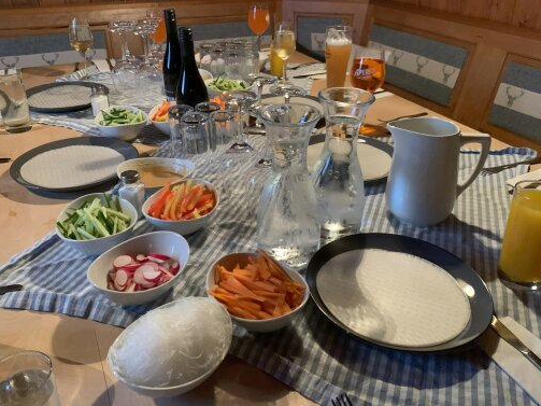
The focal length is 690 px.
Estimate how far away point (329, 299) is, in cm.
94.9
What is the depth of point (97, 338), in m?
0.915
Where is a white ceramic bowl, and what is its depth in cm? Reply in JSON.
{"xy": [167, 389], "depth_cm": 78.5}
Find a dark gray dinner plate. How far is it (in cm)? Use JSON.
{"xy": [427, 254], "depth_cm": 103.6}
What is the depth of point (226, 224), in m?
1.148
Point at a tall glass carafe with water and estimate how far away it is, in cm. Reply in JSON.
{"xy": [289, 187], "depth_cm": 100.9}
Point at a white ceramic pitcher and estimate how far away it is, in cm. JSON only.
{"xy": [428, 168], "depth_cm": 106.8}
